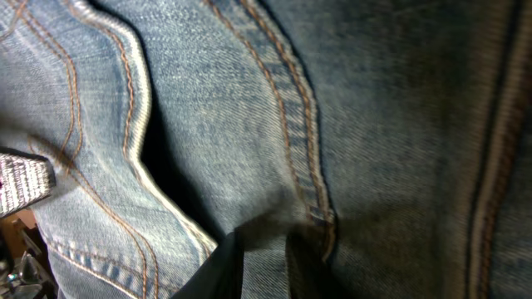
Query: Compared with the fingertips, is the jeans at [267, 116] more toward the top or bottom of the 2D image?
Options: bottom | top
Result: top
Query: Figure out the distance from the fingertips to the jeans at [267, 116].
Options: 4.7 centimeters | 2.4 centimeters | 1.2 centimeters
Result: 4.7 centimeters
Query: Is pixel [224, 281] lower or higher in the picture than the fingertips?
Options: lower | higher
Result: lower
